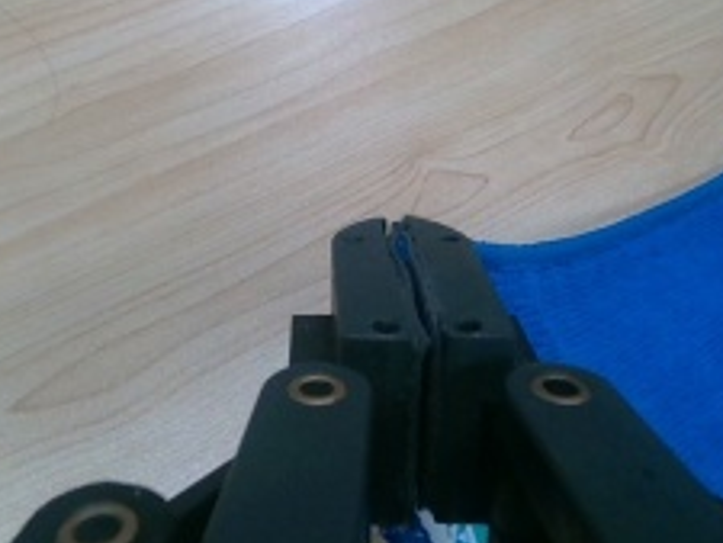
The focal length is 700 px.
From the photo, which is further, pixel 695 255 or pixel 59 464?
pixel 695 255

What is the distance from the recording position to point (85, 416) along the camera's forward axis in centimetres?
17.4

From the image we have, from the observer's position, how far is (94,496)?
61 millimetres

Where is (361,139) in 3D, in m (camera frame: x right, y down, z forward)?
(0.000, -0.044, 0.231)

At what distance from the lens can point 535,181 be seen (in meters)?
0.235

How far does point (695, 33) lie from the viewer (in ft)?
0.937

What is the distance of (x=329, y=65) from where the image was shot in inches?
9.63

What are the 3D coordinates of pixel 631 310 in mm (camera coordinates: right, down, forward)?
(80, 11, 213)

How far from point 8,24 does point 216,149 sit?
9.0 cm

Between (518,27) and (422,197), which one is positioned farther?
(518,27)

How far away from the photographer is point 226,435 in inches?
7.01

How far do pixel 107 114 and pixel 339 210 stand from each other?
81mm

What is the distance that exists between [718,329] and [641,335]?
2.5 cm

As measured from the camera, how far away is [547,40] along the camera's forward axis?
0.884 ft

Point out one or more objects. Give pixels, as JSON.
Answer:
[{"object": "small white tag", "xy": [464, 538]}]

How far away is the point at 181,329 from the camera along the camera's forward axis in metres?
0.189

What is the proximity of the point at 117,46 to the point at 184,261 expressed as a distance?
0.089 meters

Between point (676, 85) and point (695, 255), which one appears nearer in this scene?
point (695, 255)
